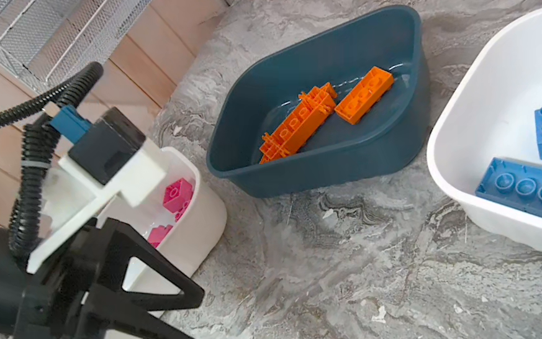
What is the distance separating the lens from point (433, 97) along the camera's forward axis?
0.410 meters

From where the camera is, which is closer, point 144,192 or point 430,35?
point 144,192

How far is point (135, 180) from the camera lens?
241mm

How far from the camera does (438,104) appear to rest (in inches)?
15.81

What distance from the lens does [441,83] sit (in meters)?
0.414

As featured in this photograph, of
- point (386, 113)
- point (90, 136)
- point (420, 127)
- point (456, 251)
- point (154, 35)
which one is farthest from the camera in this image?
point (154, 35)

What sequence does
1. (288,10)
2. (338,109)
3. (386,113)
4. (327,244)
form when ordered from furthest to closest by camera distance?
1. (288,10)
2. (338,109)
3. (386,113)
4. (327,244)

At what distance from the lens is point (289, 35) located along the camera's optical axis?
668 mm

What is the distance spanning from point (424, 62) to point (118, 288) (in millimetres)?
305

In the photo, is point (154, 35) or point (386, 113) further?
point (154, 35)

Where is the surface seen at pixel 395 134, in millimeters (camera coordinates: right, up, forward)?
(105, 27, 344)

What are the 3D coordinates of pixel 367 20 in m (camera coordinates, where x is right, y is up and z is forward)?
(0.102, 0.143, 0.440)

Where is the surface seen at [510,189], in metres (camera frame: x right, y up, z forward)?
(0.179, -0.014, 0.295)

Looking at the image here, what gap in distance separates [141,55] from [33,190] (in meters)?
0.654

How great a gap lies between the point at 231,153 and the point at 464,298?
0.305m

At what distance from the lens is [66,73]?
2.215 ft

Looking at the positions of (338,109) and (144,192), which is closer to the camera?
(144,192)

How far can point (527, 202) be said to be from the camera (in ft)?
0.936

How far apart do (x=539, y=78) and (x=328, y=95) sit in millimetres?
211

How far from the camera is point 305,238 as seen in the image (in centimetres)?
41.1

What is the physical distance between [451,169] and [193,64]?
63.1 cm

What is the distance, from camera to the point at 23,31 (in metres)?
0.651

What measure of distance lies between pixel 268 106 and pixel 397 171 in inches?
8.70
